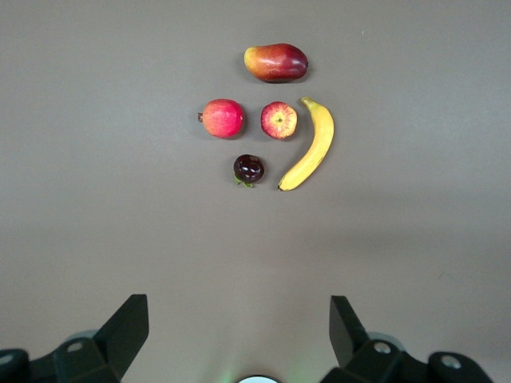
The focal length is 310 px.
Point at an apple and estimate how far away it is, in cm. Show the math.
Location: (279, 117)
Edges: (279, 101), (279, 139)
Apparent span = 139 - 101 = 38 px
Real span ~ 6.9 cm
Depth = focal length * real span / apparent span = 310 * 6.9 / 38 = 56.3 cm
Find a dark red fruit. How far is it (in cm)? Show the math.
Location: (249, 167)
Edges: (234, 170), (263, 170)
Apparent span = 263 - 234 = 29 px
Real span ~ 5.8 cm
Depth = focal length * real span / apparent span = 310 * 5.8 / 29 = 62.0 cm
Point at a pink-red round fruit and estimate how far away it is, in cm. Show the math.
Location: (220, 117)
Edges: (221, 99), (221, 137)
Apparent span = 137 - 99 = 38 px
Real span ~ 7.1 cm
Depth = focal length * real span / apparent span = 310 * 7.1 / 38 = 57.9 cm
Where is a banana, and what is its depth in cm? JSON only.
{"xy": [302, 169], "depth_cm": 61.4}
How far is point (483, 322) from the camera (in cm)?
66.8
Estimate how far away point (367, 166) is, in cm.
63.8
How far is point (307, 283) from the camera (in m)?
0.685
